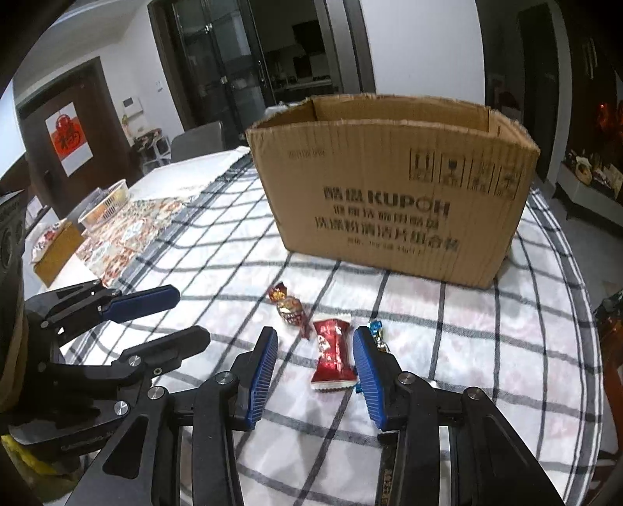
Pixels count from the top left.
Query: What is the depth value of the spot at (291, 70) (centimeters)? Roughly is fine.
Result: 277 centimeters
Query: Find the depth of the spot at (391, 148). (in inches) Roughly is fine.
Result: 6 inches
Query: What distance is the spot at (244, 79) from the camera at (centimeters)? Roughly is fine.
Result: 123 centimeters
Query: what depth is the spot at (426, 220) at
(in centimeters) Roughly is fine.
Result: 17 centimeters
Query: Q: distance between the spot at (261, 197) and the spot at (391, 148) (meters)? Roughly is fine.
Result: 0.30 meters
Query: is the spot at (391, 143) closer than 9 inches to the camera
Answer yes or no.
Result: Yes
